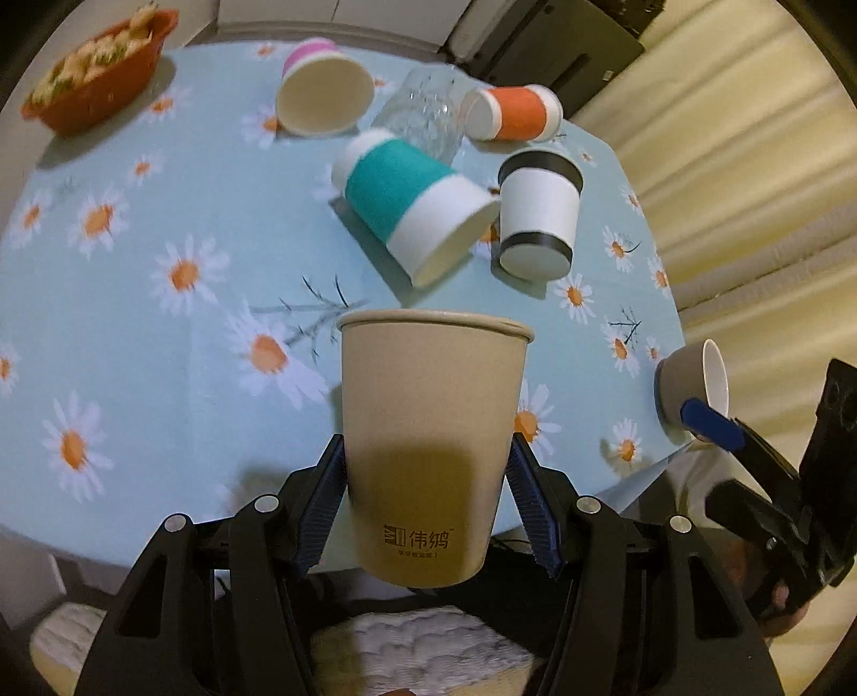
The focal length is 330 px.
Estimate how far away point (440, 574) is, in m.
0.09
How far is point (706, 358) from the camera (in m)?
0.28
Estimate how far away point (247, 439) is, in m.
0.15
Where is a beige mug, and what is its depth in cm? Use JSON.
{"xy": [694, 370], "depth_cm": 25.4}
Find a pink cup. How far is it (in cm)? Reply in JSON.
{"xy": [325, 90], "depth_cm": 17.1}
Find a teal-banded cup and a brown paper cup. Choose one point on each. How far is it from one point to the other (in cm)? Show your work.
Teal-banded cup: pixel (427, 211), depth ~ 15.7 cm
Brown paper cup: pixel (429, 383), depth ~ 8.6 cm
Difference across the image ~ 8.1 cm
Depth difference = 15.7 - 8.6 = 7.1 cm
Total distance = sqrt(difference across the image**2 + depth difference**2) = sqrt(8.1**2 + 7.1**2) = 10.8 cm
